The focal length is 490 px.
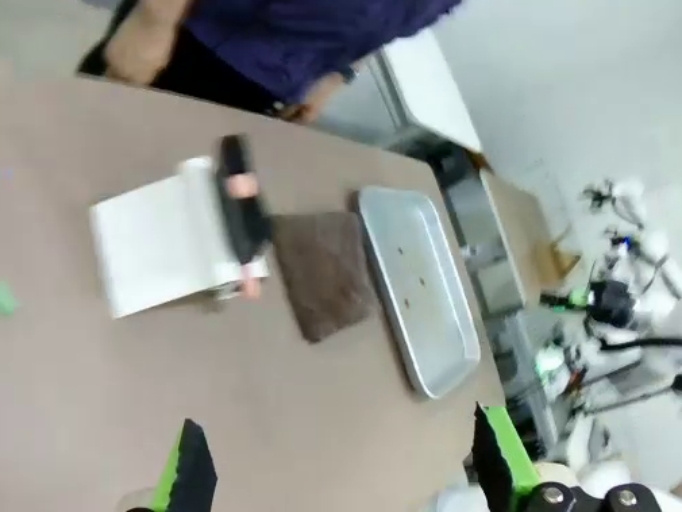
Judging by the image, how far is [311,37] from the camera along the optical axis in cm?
63.8

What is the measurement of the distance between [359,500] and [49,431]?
38.3 cm

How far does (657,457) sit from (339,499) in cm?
360.7

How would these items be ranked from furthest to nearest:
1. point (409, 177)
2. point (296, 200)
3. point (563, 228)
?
point (563, 228) > point (409, 177) > point (296, 200)

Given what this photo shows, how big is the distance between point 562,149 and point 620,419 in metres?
2.189

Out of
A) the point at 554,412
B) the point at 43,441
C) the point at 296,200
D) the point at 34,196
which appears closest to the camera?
the point at 43,441

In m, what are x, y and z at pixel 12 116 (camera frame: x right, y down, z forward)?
(-0.286, -0.128, 0.350)

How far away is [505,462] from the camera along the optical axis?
0.104m

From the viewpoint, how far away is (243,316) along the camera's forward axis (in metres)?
0.505

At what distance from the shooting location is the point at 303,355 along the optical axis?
558 mm

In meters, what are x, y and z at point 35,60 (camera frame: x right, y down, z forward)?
(-1.028, -0.689, 1.345)

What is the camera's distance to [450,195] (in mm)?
4369

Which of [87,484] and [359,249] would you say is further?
[359,249]

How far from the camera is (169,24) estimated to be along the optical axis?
22.36 inches

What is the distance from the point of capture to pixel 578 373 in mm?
1980

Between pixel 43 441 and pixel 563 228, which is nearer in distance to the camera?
pixel 43 441

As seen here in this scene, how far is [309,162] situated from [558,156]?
139.46 inches

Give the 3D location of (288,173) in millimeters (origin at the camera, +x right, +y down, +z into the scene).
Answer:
(-72, -114, 660)

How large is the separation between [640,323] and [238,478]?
784mm

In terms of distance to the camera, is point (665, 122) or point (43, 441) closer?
point (43, 441)

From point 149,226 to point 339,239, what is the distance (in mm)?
323

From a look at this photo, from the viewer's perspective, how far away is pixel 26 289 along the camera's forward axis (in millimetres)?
324

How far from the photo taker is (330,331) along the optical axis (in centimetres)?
58.6
